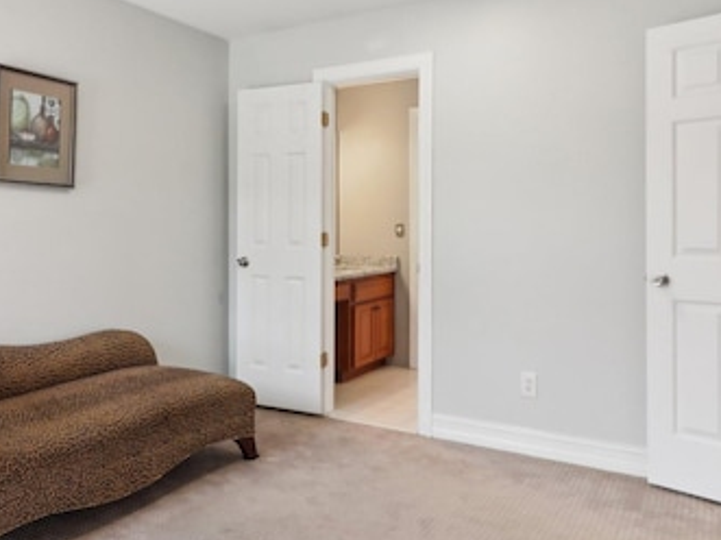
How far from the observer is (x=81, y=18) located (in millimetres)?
3268

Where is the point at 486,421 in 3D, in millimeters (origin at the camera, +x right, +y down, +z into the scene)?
(653, 796, 3607)

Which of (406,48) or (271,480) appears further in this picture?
(406,48)

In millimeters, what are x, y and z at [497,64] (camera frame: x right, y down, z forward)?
(701, -1077, 3479)

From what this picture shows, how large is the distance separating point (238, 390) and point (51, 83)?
1779 millimetres

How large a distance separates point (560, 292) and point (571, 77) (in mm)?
1062

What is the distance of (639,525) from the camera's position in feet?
8.83

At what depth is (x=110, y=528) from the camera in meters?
2.47

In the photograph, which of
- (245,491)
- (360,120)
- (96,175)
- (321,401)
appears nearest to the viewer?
(245,491)

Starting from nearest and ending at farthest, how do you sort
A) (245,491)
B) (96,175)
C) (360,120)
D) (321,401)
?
(245,491), (96,175), (321,401), (360,120)

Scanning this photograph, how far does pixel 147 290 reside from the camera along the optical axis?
12.4 feet

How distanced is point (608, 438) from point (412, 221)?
8.66 feet

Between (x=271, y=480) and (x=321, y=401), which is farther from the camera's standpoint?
(x=321, y=401)

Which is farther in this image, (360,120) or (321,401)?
(360,120)

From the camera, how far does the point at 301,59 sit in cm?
406

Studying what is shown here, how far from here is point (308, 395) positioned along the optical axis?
4.07 meters

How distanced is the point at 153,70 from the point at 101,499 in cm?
245

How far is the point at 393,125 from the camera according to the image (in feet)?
18.3

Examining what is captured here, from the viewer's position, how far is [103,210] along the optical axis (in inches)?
137

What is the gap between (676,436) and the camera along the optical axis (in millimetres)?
3011

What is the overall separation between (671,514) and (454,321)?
1333 millimetres

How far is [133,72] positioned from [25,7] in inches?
28.7

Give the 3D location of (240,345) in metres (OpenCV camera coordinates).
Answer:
(-0.80, 0.49, 4.28)
